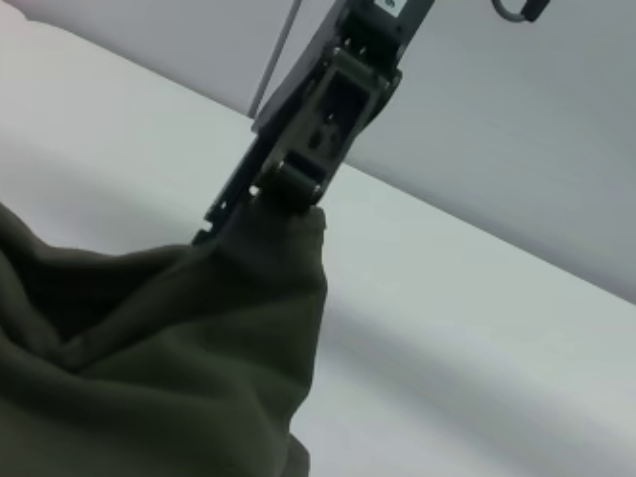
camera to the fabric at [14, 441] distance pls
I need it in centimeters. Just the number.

38.6

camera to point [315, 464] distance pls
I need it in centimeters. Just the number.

47.6

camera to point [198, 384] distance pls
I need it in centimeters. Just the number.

39.0

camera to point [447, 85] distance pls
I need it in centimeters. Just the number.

83.7

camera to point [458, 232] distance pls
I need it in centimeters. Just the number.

82.9

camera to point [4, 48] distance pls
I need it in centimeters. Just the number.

78.9

